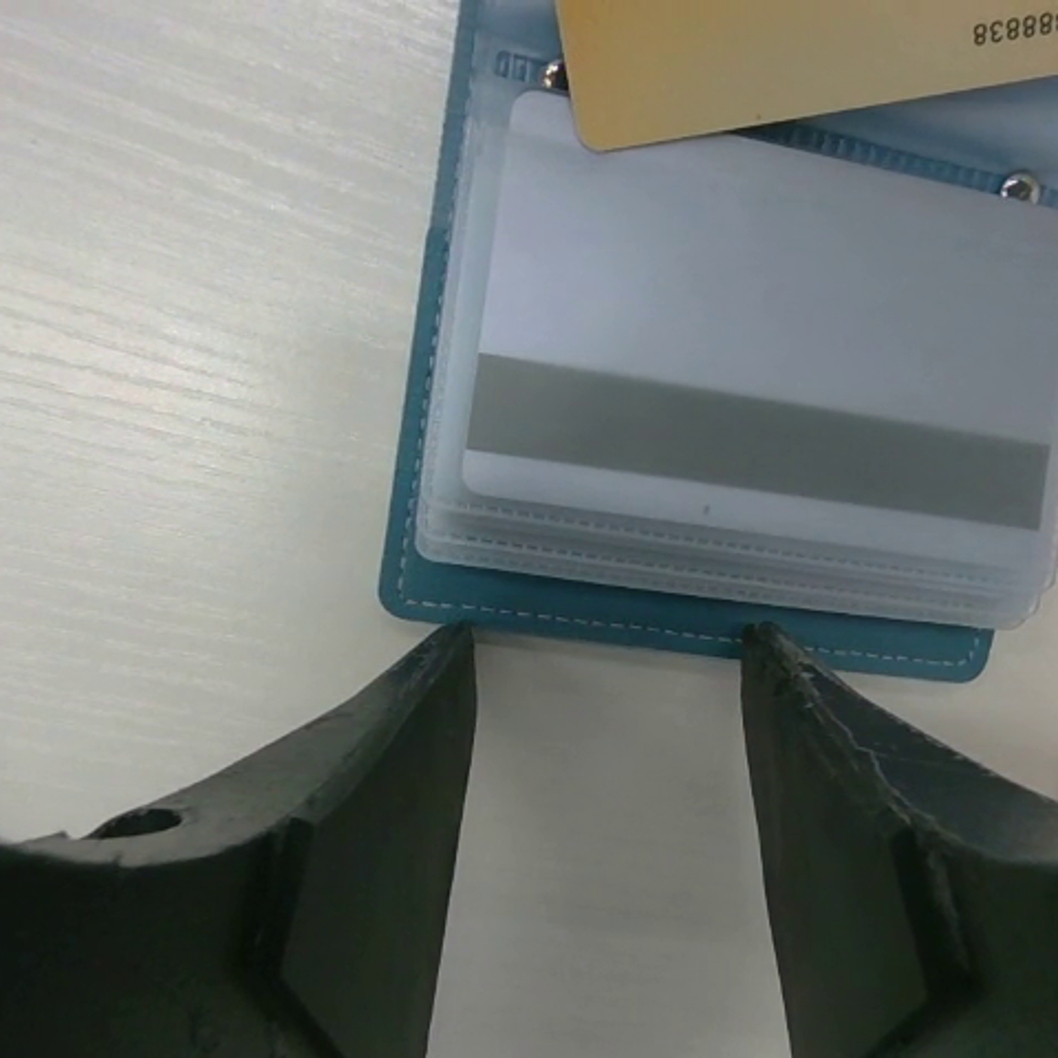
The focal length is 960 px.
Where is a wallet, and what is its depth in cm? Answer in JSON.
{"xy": [752, 336], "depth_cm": 13.0}
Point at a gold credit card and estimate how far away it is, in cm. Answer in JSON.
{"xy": [686, 67], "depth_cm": 12.3}
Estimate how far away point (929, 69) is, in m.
0.13
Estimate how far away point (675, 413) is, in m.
0.13
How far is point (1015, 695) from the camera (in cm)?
17.4
